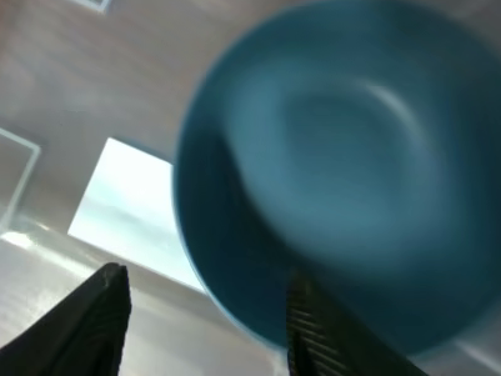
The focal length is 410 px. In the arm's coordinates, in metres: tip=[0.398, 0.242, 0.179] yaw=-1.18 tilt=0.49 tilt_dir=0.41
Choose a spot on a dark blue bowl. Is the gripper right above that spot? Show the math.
Dark blue bowl: pixel (362, 171)
Going straight down, the gripper lands at: (205, 232)
Offset right in the picture ~ 0.094 m
Offset up in the picture ~ 0.032 m
Picture right, in the arm's axes = (cos(yaw), sin(yaw)) = (cos(-1.18), sin(-1.18)) = (0.381, -0.925)
Picture up, in the arm's axes = (-sin(yaw), cos(yaw)) = (0.925, 0.381)
Move = offset right * picture right + offset up * picture up = 0.094 * (0.381, -0.925) + 0.032 * (0.925, 0.381) = (0.065, -0.075) m
Target = tip + move = (0.398, 0.242) + (0.065, -0.075) = (0.463, 0.167) m
Length of the move = sqrt(0.065**2 + (-0.075)**2) = 0.099 m
Lined up (within 0.02 m)? 0.099 >= 0.02, so no
